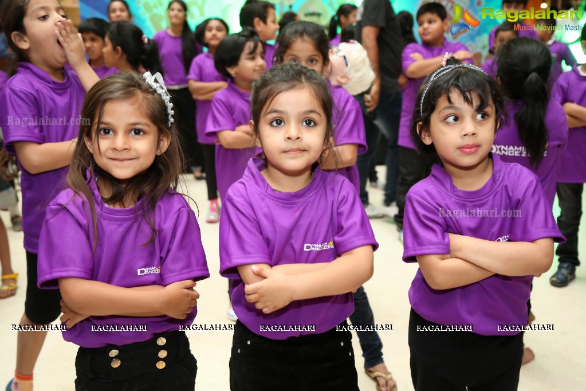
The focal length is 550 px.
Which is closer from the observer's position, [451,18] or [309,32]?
[309,32]

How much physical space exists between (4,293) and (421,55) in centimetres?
274

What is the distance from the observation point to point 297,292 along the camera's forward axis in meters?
1.22

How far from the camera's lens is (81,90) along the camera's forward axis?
1835 millimetres

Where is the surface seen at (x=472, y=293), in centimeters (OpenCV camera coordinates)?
(45, 25, 137)

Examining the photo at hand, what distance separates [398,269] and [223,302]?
1.02m

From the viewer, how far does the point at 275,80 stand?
138 centimetres

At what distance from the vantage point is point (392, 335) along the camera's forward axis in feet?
7.89

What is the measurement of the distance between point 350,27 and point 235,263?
3.32 meters

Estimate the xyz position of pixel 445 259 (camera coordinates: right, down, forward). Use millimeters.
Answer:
(362, 153, 1298)

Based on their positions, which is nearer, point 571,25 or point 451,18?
point 571,25

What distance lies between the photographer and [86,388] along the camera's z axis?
4.35 ft

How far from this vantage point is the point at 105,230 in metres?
1.28

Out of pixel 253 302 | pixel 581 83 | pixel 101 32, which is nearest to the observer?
pixel 253 302

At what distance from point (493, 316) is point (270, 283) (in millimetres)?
581

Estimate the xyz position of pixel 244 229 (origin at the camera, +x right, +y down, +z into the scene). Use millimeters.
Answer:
(-113, 80, 1286)

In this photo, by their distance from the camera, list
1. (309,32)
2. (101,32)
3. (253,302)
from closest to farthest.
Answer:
(253,302), (309,32), (101,32)

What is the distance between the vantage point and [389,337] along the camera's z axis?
7.84ft

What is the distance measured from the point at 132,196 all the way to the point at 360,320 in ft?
3.39

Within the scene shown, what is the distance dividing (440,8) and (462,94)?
2.37 metres

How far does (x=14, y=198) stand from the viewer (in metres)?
3.32

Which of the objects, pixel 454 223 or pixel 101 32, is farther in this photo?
pixel 101 32

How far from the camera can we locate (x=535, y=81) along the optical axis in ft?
6.13
